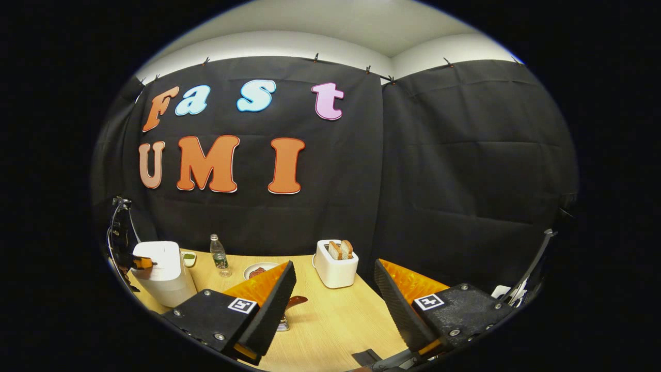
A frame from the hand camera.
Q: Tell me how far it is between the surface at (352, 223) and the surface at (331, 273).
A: ~48.1cm
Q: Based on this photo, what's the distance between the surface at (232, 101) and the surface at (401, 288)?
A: ~98.6cm
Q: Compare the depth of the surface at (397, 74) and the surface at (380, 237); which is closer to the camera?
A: the surface at (380, 237)
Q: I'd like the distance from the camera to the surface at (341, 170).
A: ~90.4cm
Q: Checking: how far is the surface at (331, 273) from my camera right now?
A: ~53.1cm
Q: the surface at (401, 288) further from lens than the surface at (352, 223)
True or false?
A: false
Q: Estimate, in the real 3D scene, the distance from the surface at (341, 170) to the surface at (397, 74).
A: ~158.8cm
